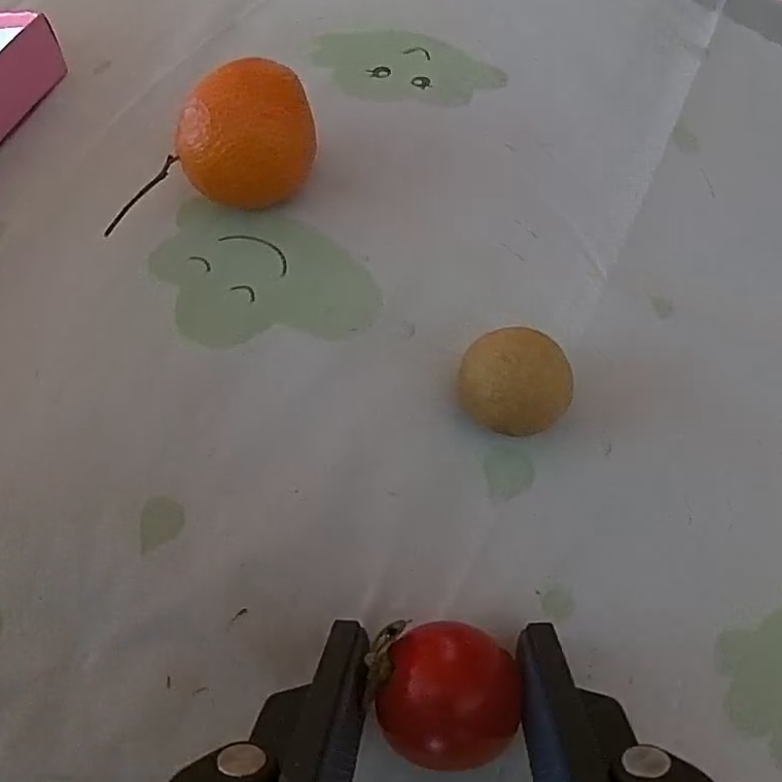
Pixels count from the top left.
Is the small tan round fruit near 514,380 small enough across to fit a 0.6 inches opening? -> no
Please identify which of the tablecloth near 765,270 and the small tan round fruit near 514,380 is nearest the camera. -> the small tan round fruit
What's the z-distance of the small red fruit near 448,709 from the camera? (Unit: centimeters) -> 10.7 centimeters
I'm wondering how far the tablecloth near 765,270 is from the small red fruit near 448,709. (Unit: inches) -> 6.0 inches
